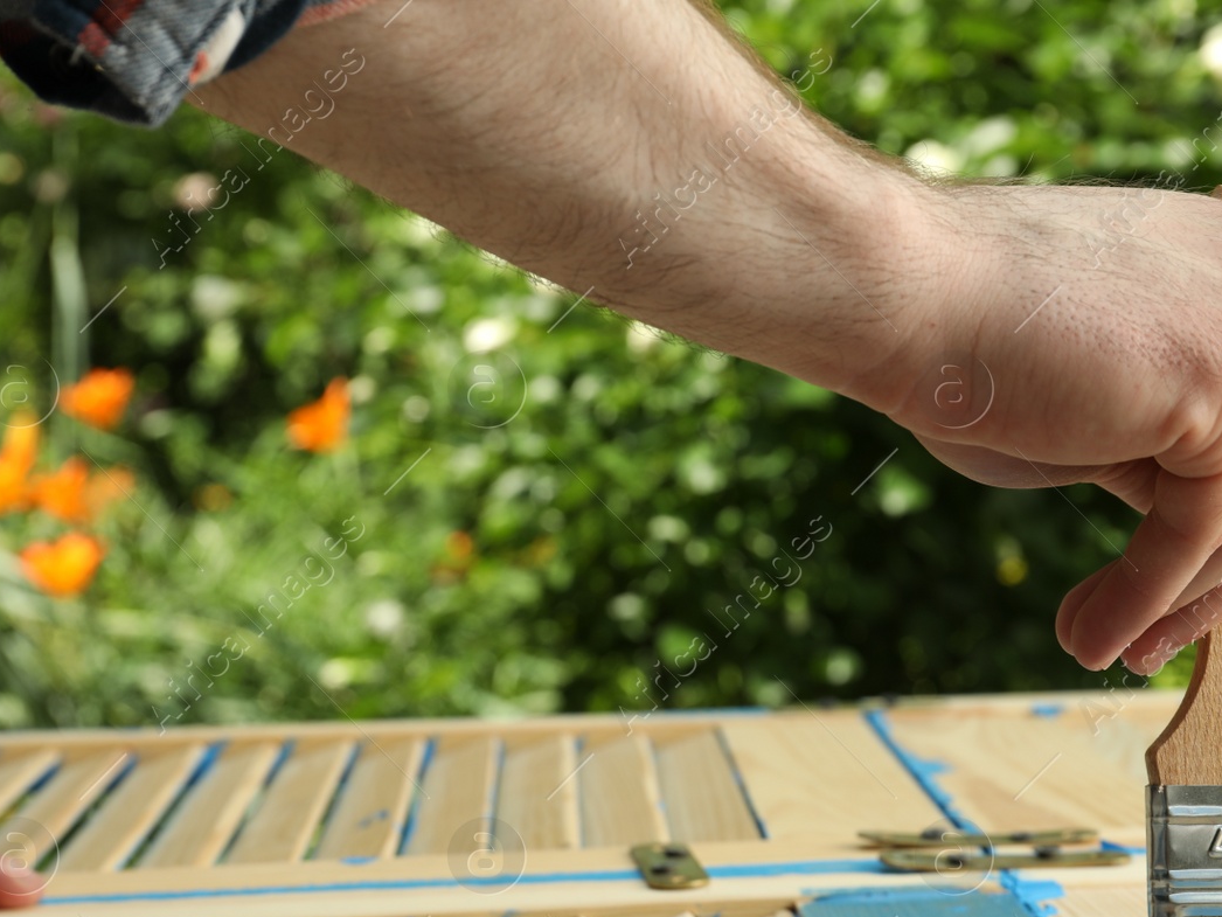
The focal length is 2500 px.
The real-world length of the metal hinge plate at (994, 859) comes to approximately seventy-two millimetres.
